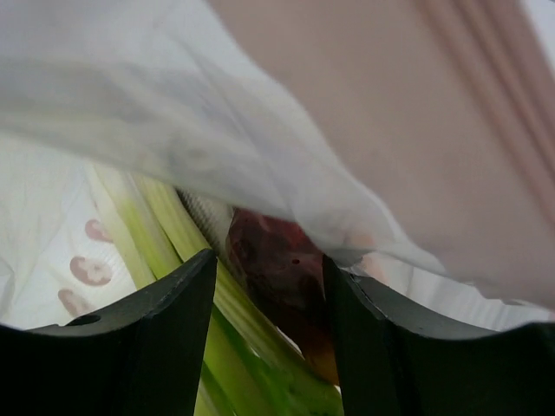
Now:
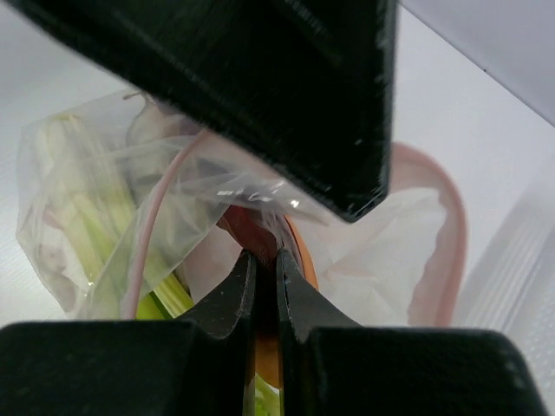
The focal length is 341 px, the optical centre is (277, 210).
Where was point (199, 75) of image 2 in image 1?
moved
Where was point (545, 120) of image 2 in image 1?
out of view
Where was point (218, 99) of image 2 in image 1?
moved
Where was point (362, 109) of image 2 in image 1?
moved
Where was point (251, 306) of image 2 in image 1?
on the gripper
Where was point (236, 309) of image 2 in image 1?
on the gripper
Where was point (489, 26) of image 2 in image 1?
out of view
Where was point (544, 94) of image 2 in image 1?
out of view
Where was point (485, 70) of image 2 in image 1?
out of view
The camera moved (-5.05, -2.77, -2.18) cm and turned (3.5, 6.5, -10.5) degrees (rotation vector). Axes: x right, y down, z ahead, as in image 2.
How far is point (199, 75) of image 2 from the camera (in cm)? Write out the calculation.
Match in image 1: it moved, so can't triangulate
Estimated depth ≈ 6.1 cm
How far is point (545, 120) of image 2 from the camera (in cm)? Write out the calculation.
Match in image 1: out of view, so can't triangulate
Estimated depth ≈ 48.0 cm
